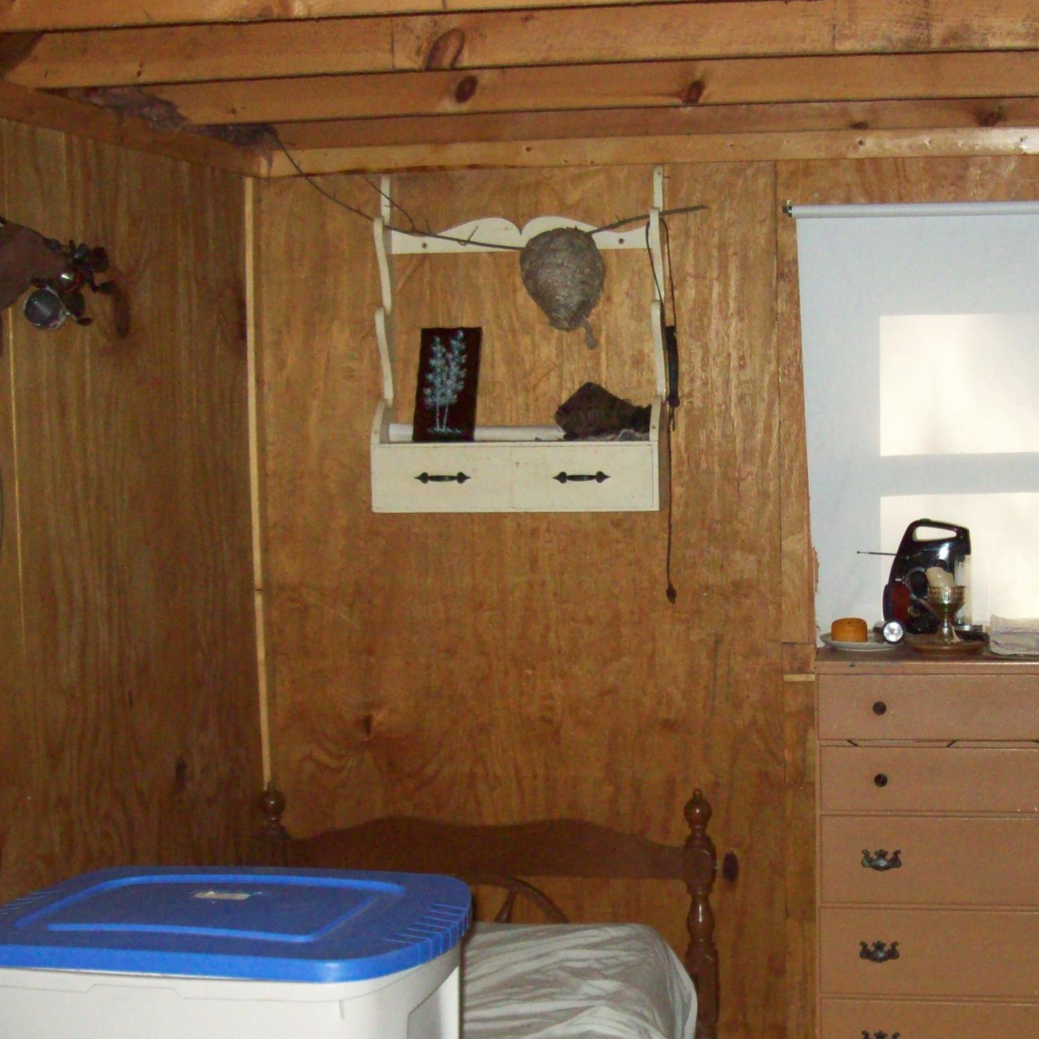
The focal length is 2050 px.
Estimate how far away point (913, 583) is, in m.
4.363
